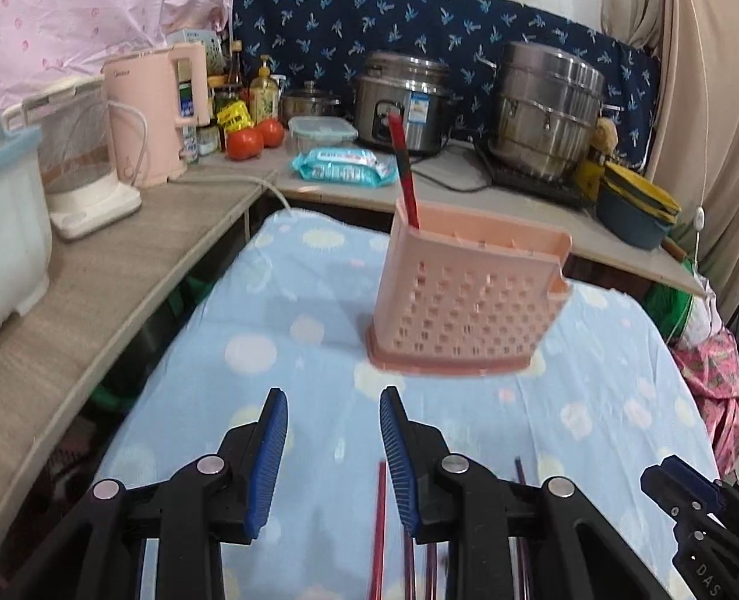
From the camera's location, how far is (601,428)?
309 millimetres

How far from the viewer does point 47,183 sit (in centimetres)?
36.7

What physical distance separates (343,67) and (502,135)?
571 mm

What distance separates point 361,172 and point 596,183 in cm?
69.4

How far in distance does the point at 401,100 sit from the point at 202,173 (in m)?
0.48

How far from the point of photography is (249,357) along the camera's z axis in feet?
1.03

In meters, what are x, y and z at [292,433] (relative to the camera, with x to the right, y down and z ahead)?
(-0.060, 0.107, 0.267)

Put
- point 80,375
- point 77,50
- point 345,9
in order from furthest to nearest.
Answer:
1. point 345,9
2. point 77,50
3. point 80,375

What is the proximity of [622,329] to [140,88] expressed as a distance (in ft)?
2.78

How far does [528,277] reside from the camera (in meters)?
0.28

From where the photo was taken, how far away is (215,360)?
12.06 inches

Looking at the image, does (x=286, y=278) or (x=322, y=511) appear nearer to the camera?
(x=322, y=511)

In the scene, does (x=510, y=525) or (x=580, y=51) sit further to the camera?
(x=580, y=51)

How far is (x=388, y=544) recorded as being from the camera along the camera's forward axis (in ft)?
0.69

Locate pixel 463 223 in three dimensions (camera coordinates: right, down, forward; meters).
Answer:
(0.085, -0.069, 0.310)

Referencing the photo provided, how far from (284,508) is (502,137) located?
2.809ft

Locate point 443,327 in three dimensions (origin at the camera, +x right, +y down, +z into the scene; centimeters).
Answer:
(6.5, 2.4, 30.9)

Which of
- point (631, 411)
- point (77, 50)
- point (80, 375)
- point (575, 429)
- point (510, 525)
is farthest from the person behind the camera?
point (77, 50)

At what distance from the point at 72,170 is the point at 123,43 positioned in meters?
0.37

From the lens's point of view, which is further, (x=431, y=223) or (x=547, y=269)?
(x=431, y=223)

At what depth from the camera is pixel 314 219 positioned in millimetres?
559

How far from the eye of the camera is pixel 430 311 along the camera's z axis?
0.30 m

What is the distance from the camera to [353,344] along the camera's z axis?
0.35m
